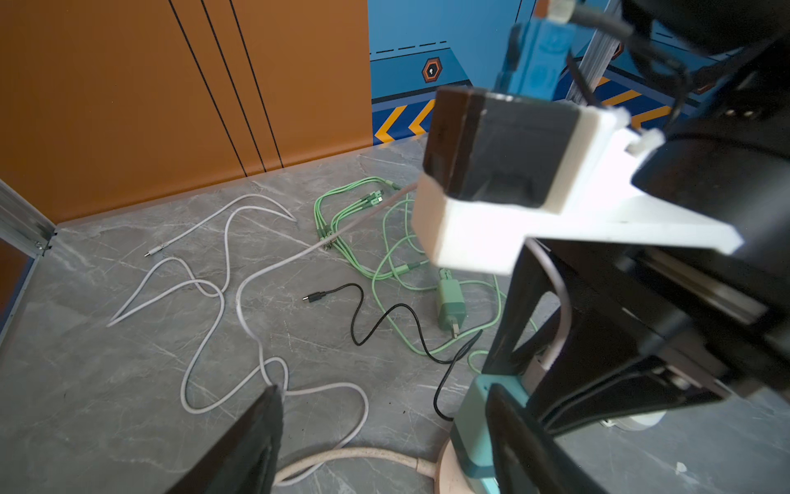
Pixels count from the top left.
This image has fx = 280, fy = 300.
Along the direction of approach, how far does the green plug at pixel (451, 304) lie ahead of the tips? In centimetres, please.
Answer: The axial distance from the jaws to the green plug at pixel (451, 304) is 19.2 centimetres.
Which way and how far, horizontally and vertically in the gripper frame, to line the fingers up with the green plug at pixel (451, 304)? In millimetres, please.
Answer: To center the green plug at pixel (451, 304) on the tool axis, the gripper moves 74 millimetres to the right and 117 millimetres down.
